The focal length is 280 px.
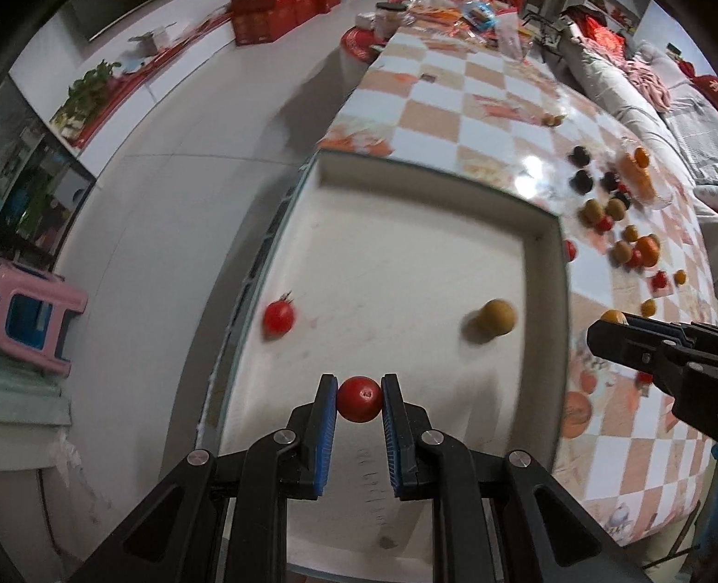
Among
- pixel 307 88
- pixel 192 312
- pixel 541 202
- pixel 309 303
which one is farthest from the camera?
pixel 307 88

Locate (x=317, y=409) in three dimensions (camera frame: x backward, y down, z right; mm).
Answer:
(-92, 41, -14)

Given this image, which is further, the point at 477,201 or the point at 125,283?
the point at 125,283

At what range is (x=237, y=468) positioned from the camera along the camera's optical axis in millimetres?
66

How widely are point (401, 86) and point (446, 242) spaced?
0.776ft

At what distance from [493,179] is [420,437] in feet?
0.841

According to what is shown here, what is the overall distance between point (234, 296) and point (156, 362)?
0.351 m

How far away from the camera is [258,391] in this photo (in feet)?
0.569

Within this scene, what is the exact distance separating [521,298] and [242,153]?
112.1 cm

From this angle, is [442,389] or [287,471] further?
[442,389]

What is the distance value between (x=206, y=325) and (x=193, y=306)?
0.275 feet

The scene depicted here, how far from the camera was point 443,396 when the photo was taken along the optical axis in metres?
0.173

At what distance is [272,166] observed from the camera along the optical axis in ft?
3.128

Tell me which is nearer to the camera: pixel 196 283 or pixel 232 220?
pixel 196 283

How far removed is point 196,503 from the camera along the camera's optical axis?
0.149 ft

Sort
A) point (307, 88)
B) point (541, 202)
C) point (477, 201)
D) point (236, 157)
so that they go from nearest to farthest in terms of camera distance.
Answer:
1. point (477, 201)
2. point (541, 202)
3. point (236, 157)
4. point (307, 88)

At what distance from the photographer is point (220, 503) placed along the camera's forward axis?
5.7 centimetres

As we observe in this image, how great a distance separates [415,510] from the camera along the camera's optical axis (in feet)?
0.476

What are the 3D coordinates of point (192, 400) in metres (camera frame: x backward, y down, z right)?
(-0.701, 0.317, -0.500)

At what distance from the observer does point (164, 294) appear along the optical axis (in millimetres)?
792

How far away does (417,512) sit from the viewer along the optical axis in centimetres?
14.5

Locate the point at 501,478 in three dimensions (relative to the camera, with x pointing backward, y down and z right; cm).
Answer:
(-6.0, 5.2, 4.0)

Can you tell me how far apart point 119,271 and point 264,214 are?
2.082 feet
